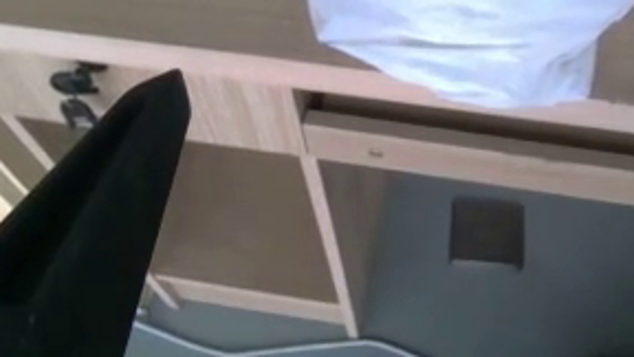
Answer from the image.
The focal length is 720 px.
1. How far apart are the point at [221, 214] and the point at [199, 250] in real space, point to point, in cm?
5.9 cm
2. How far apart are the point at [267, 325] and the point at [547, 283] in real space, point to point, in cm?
44.2 cm
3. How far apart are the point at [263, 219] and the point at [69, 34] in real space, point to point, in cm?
61.7 cm
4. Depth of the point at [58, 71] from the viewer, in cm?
53.2 cm
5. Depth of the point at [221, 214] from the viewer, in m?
1.074 m
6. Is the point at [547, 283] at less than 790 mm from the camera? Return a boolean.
False
